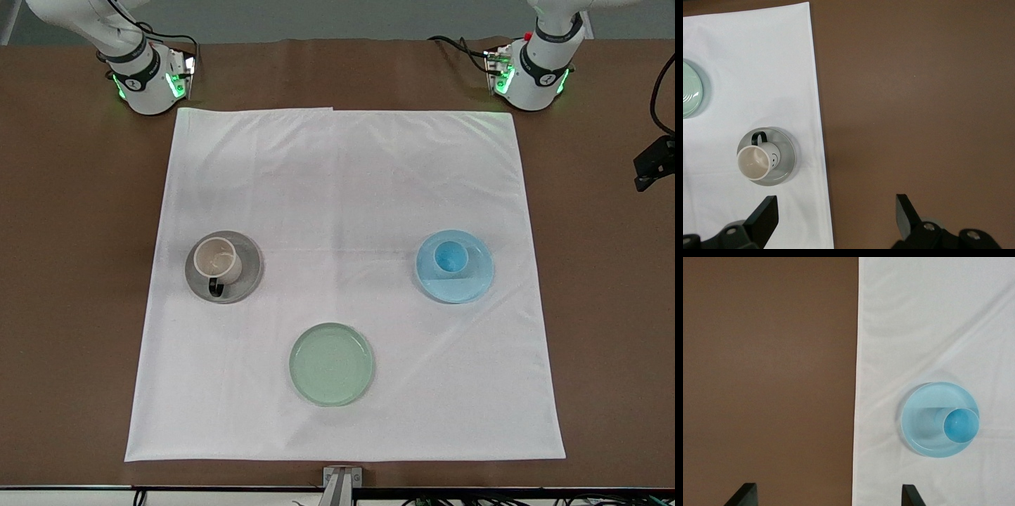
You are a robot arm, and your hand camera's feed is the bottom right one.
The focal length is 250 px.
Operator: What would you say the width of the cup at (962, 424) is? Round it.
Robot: 4 in
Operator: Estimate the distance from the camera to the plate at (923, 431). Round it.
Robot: 24 in
